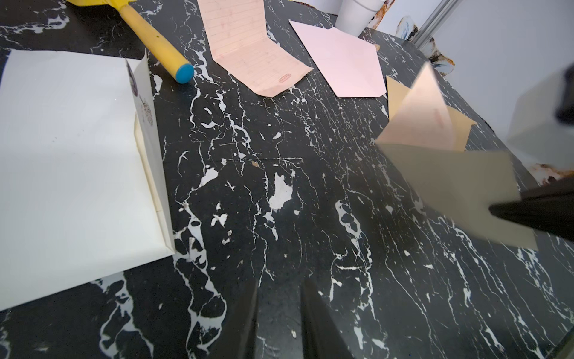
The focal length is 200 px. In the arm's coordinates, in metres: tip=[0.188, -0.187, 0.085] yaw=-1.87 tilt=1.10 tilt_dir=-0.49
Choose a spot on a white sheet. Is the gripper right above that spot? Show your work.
White sheet: pixel (80, 229)
Spot straight below the gripper: (245, 301)
Offset right in the image ≈ -0.119 m
Offset up in the image ≈ 0.036 m
Image right, in the arm's axes = (cos(yaw), sin(yaw)) = (cos(-1.87), sin(-1.87)) = (-0.295, -0.956)
Image up, in the arm's axes = (-sin(yaw), cos(yaw)) = (0.956, -0.295)
Move = offset right × image right + offset up × image up = -0.119 × (-0.295, -0.956) + 0.036 × (0.956, -0.295) = (0.070, 0.103) m
Target = tip + move = (0.188, -0.187) + (0.070, 0.103) = (0.258, -0.084) m
Length of the move = √(0.070² + 0.103²) = 0.125 m
Lined up (within 0.02 m)? 0.125 ≥ 0.02, so no
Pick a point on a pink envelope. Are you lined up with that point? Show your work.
Pink envelope: pixel (345, 59)
Spot straight below the gripper: (245, 301)
Offset right in the image ≈ 0.167 m
Offset up in the image ≈ 0.414 m
Image right, in the arm's axes = (cos(yaw), sin(yaw)) = (cos(-1.87), sin(-1.87)) = (-0.295, -0.956)
Image up, in the arm's axes = (-sin(yaw), cos(yaw)) = (0.956, -0.295)
Move = offset right × image right + offset up × image up = 0.167 × (-0.295, -0.956) + 0.414 × (0.956, -0.295) = (0.347, -0.282) m
Target = tip + move = (0.188, -0.187) + (0.347, -0.282) = (0.535, -0.469) m
Length of the move = √(0.347² + (-0.282)²) = 0.447 m
Lined up (within 0.02 m)? 0.447 ≥ 0.02, so no
